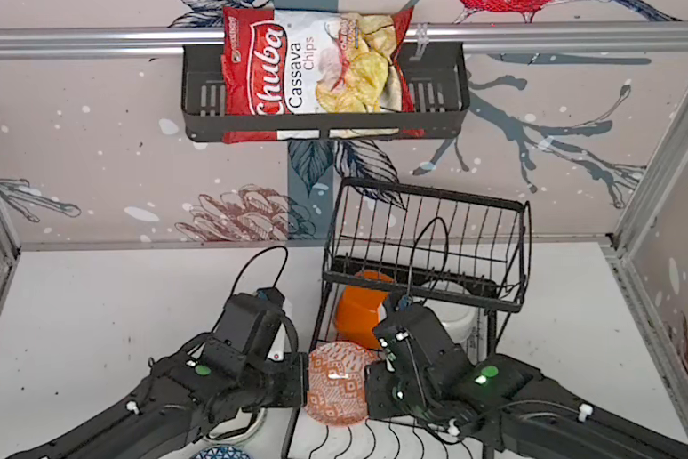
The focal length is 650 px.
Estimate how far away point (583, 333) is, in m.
1.102
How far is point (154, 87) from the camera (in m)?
1.031
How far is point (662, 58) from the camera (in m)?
0.985
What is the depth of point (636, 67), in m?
1.001
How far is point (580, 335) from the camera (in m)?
1.098
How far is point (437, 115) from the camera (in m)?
0.944
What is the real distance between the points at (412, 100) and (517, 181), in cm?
34.3
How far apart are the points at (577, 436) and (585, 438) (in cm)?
0.6
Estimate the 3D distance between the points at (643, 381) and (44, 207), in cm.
108.8
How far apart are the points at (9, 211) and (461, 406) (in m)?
0.954
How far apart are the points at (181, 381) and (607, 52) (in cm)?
83.7
